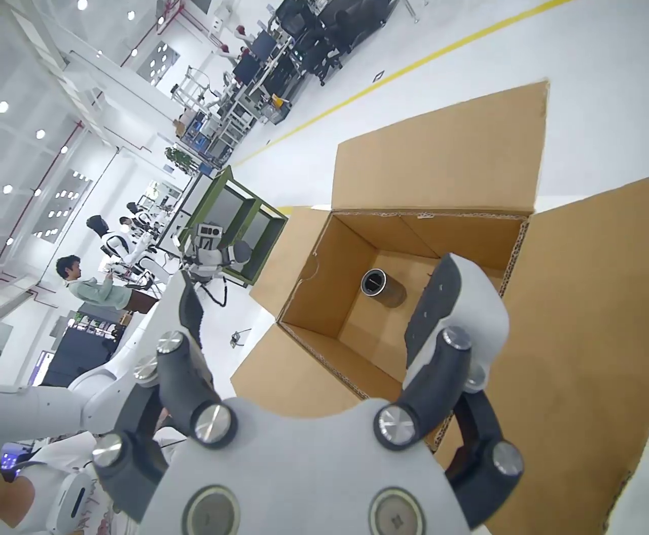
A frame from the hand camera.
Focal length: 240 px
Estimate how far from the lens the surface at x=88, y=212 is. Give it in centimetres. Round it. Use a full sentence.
The surface at x=88, y=212 has a depth from the camera of 535 cm.
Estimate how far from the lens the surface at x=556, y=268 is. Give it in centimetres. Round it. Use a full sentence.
The surface at x=556, y=268 has a depth from the camera of 16 cm.
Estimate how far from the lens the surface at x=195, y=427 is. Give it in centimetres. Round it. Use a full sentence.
The surface at x=195, y=427 has a depth from the camera of 6 cm.
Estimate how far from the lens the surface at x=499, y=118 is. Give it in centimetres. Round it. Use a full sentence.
The surface at x=499, y=118 has a depth from the camera of 22 cm.
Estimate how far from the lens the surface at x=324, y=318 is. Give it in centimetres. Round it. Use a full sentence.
The surface at x=324, y=318 has a depth from the camera of 49 cm.
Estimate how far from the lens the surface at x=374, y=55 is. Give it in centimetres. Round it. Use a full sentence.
The surface at x=374, y=55 has a depth from the camera of 248 cm.
